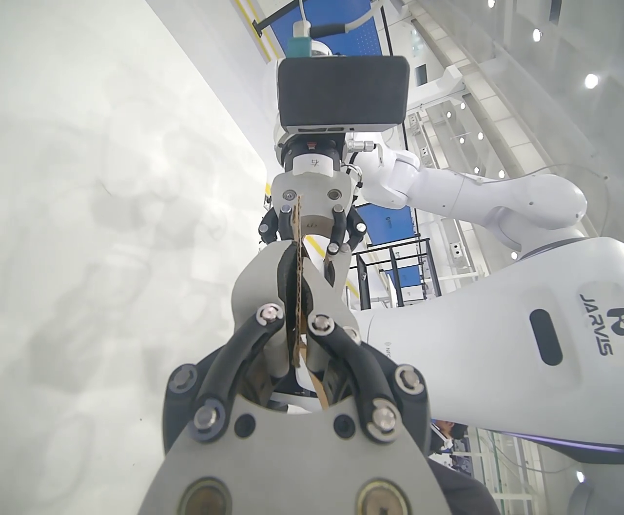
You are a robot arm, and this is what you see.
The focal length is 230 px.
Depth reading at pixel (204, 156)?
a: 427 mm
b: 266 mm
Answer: a: 427 mm
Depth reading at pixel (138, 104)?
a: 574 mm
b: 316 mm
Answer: b: 316 mm
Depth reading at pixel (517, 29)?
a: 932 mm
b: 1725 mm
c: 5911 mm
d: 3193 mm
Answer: d: 3193 mm
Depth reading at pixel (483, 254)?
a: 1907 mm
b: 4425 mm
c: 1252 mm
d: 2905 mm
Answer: b: 4425 mm
